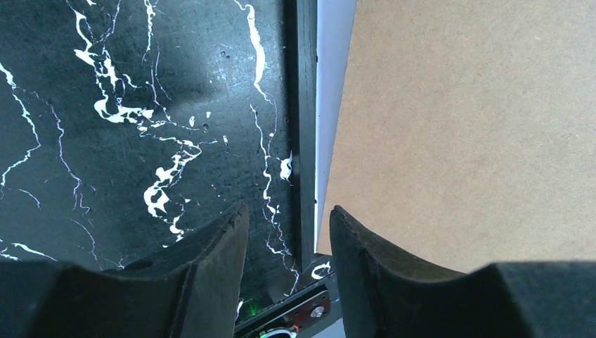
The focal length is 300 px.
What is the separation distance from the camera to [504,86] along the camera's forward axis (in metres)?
0.20

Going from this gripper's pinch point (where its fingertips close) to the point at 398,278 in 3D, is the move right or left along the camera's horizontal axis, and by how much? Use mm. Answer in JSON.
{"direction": "right", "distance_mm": 22}

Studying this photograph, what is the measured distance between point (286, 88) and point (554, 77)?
17.2cm

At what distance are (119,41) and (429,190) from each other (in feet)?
0.82

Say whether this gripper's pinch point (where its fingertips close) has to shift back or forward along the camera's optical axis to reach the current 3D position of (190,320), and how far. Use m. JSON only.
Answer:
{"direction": "back", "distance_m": 0.085}

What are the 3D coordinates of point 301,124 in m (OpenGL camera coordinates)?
(0.008, 0.037, -0.244)

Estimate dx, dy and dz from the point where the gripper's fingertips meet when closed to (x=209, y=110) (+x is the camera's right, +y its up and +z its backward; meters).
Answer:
(-0.054, 0.060, -0.057)

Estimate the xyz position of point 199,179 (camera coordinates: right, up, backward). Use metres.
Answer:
(-0.071, -0.006, -0.230)

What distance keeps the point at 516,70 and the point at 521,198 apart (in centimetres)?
11.3

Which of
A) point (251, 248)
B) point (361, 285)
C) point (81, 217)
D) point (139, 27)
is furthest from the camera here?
point (251, 248)

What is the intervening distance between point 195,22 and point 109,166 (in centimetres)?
10.5

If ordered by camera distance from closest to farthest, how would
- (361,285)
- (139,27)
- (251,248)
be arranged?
(361,285), (139,27), (251,248)

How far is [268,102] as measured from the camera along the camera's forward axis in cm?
22.3

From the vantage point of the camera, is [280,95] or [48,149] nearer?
[48,149]

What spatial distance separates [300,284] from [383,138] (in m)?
0.21

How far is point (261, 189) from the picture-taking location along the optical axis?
263 millimetres

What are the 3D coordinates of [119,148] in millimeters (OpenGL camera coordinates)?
(-110, 15, -191)

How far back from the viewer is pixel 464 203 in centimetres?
26.2

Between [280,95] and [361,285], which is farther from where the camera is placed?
[280,95]

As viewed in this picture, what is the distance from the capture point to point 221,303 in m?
0.09

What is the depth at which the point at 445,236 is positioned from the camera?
0.29 meters

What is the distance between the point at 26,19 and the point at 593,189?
36.9 cm

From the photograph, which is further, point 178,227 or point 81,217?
point 178,227

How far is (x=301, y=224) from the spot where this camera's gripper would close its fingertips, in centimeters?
15.8

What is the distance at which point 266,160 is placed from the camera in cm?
25.0

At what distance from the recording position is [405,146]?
24.4cm

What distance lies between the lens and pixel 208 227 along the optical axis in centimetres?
10.8
